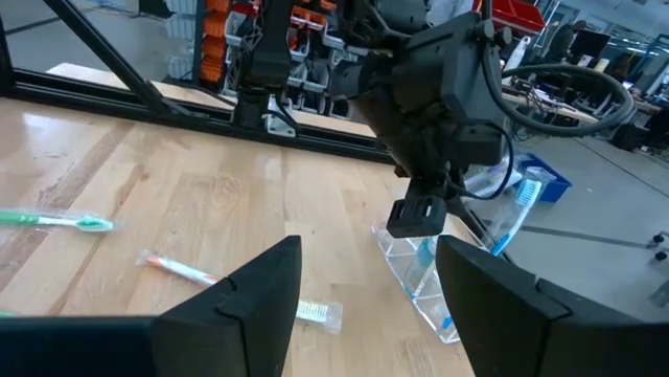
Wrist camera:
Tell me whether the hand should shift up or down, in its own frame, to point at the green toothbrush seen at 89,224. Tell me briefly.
Move down.
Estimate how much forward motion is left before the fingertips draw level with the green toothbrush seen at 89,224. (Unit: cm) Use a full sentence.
To be level with the green toothbrush seen at 89,224, the gripper must still advance 20.5 cm.
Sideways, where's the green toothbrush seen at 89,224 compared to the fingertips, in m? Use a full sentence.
The horizontal offset in the image from the tool tip to the green toothbrush seen at 89,224 is 0.258 m left.
